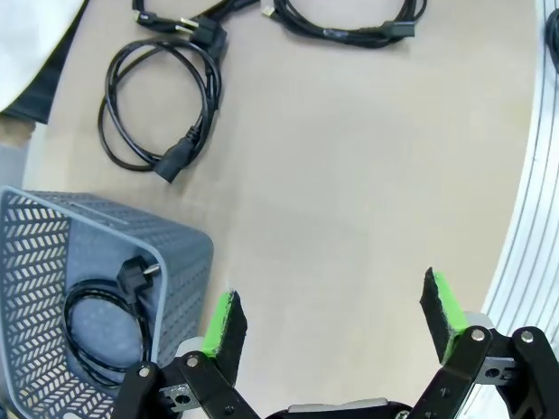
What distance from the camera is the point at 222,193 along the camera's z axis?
0.34 m

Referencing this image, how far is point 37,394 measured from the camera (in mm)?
313

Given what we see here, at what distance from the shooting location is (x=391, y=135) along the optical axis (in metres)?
0.31

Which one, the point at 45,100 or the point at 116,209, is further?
the point at 45,100

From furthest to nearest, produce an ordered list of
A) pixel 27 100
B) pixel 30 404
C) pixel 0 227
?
pixel 27 100 > pixel 30 404 > pixel 0 227

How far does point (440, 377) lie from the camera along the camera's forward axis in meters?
0.07

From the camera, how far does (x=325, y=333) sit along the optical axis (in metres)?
0.33

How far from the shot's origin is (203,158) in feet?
1.11

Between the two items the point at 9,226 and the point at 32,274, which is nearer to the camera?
the point at 9,226

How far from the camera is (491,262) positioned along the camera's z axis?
30.1 cm

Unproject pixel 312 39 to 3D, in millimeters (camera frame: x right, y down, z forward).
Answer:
(34, -180, 313)

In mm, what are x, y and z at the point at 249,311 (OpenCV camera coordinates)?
(-33, 111, 344)

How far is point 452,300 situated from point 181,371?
0.10 m

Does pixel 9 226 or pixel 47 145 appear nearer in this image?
pixel 9 226

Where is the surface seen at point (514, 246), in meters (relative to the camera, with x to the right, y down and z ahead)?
(0.371, 0.057, 0.422)

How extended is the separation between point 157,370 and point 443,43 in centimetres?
37.5

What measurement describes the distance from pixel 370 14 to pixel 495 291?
439 mm

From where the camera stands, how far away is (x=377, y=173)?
1.031ft

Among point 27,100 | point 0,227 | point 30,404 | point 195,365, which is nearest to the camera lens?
point 195,365

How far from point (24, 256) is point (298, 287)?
1.047ft

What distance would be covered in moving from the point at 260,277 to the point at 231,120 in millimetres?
167

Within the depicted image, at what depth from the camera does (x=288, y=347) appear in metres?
0.34
